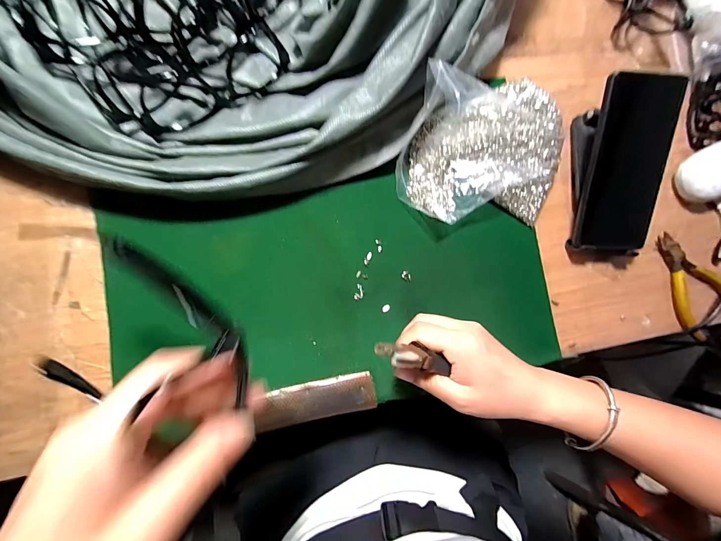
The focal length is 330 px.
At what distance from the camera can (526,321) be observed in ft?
1.127

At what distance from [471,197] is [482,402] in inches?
7.39

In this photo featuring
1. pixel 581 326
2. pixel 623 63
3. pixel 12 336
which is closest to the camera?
pixel 12 336

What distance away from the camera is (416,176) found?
34.2 centimetres

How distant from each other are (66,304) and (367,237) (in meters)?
0.275

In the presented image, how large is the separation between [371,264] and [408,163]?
0.366 ft

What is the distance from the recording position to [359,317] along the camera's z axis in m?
0.326

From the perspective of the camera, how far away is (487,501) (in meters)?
0.340

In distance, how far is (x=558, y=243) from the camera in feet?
1.192

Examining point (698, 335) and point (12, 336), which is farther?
point (698, 335)

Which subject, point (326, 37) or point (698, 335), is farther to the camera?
point (698, 335)

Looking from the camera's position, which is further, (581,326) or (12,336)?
(581,326)

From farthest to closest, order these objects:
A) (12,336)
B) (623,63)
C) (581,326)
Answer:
1. (623,63)
2. (581,326)
3. (12,336)

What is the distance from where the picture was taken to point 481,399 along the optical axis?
243 mm

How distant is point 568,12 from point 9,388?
676 millimetres

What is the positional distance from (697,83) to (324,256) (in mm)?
481

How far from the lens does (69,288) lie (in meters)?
0.297

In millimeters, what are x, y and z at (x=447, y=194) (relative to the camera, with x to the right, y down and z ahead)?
(88, -77, 339)

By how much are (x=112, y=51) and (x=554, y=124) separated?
0.426m

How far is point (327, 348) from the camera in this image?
0.320 m

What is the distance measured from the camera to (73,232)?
11.73 inches

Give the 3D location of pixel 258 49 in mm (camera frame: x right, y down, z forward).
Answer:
(-100, -215, 326)

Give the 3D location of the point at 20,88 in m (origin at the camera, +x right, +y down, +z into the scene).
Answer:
(-0.243, -0.130, 0.239)
